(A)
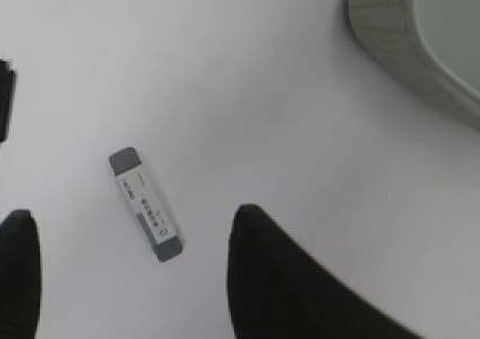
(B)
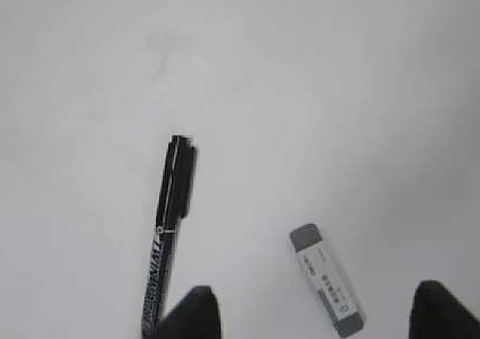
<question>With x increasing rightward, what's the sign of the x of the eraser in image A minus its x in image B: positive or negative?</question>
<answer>negative</answer>
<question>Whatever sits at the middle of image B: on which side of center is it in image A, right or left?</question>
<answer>left</answer>
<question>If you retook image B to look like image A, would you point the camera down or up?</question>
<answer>down</answer>
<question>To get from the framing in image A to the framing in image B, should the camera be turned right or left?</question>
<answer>left</answer>
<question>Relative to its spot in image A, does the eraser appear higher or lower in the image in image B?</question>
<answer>lower</answer>
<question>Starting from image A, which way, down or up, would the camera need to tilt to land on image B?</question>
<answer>up</answer>
